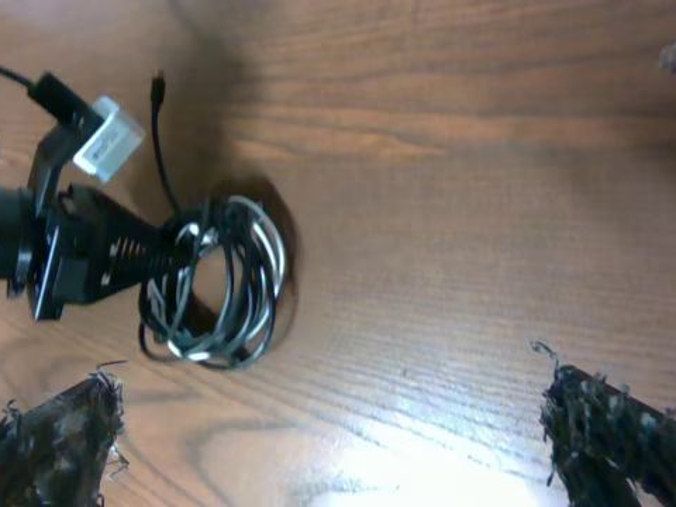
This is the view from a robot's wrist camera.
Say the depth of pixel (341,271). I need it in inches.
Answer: 11.5
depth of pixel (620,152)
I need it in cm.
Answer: 22.8
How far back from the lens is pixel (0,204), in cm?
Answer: 24.9
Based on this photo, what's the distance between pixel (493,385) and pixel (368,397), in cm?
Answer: 7.4
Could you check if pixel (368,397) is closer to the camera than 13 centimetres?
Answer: No
